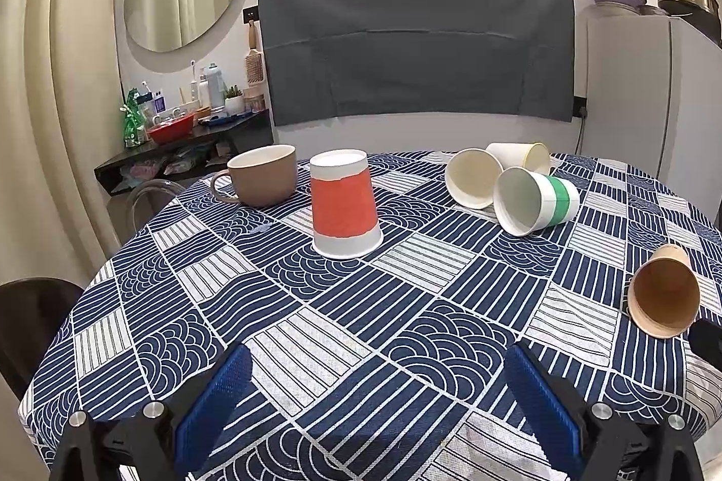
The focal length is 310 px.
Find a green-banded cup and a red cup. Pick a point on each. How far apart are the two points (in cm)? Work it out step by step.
Green-banded cup: at (535, 200), depth ≈ 29.7 cm
Red cup: at (344, 205), depth ≈ 27.7 cm
Difference in the image plane ≈ 19.7 cm
Depth difference = 29.7 - 27.7 = 2.0 cm
Distance = √(difference in the image plane² + depth difference²) = √(19.7² + 2.0²) = 19.8 cm
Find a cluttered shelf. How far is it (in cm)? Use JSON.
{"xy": [174, 145], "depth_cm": 79.0}
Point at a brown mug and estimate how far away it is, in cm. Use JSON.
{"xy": [263, 175], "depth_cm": 37.5}
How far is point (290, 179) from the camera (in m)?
0.41
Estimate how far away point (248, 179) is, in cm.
37.2
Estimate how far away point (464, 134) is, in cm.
105.4
